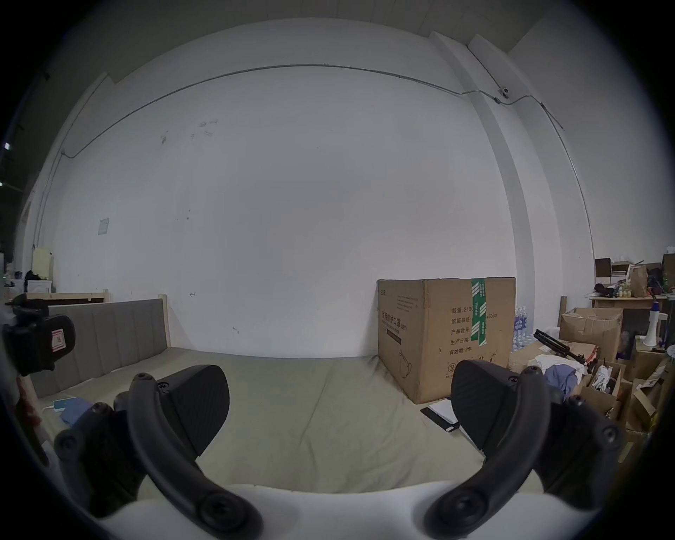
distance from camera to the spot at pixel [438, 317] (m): 0.7
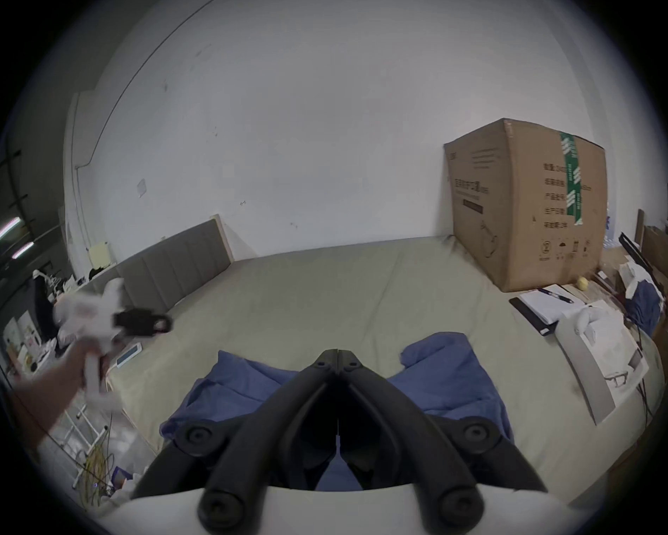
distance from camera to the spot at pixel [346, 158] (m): 1.0
